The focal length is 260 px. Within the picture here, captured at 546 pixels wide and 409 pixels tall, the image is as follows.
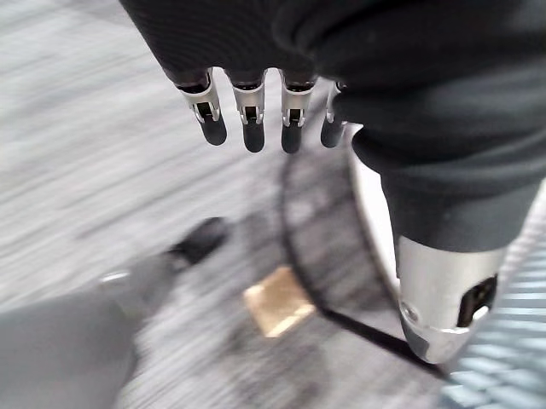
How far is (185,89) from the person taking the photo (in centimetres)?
11.7

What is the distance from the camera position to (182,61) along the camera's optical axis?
8.4 cm

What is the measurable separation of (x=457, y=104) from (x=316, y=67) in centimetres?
3.6

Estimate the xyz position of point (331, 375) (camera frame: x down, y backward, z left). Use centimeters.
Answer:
(35.1, -55.7, -11.0)

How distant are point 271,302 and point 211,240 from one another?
7.44 inches

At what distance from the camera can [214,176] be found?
23.38 inches

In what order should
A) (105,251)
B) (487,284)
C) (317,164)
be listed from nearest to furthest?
(487,284) → (105,251) → (317,164)

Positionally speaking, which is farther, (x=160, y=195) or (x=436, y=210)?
(x=160, y=195)

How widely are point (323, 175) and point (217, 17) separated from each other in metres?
0.593

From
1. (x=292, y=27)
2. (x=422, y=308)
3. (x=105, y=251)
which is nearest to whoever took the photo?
(x=292, y=27)

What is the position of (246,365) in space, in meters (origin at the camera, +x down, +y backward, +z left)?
(0.316, -0.535, 0.069)

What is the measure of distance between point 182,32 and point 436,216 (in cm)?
8.6

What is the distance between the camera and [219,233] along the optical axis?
569 mm

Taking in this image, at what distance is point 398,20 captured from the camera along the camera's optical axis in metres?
0.046

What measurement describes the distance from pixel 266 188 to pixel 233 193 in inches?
3.11

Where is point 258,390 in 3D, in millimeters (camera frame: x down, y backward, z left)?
(365, -530, 46)

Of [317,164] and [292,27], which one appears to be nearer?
[292,27]

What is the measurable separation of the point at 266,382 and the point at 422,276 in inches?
21.83

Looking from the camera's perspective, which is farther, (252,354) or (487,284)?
(252,354)

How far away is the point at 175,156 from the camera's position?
0.585 meters

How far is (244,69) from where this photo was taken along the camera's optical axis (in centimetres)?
8.8

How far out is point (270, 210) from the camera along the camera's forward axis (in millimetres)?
603

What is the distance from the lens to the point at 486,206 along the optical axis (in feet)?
0.209
